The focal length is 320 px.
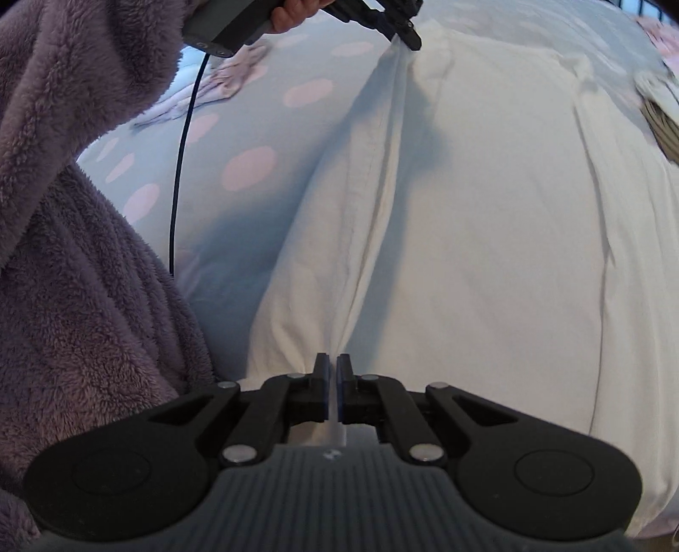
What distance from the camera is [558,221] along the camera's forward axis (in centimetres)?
22.1

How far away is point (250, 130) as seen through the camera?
0.369m

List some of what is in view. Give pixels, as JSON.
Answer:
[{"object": "black cable", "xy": [178, 170]}]

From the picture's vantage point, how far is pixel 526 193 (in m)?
0.239

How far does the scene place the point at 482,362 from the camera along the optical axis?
19.6 cm

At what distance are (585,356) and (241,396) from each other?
0.743 feet

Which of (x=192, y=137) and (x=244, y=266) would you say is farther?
(x=192, y=137)

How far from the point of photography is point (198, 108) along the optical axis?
17.51 inches

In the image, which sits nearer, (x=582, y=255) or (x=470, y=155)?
(x=582, y=255)

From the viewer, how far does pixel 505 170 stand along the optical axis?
0.254 m

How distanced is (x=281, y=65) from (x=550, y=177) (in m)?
0.459

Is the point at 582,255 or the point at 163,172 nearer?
the point at 582,255

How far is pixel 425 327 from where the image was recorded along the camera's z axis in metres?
0.216

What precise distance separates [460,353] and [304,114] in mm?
328

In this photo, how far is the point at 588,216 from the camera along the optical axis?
0.214 m

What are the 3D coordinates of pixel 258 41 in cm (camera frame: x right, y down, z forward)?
(-14.8, -47.4, 46.3)

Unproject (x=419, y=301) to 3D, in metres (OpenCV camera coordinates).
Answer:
(0.061, 0.010, 0.225)

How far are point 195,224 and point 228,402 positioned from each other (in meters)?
0.289
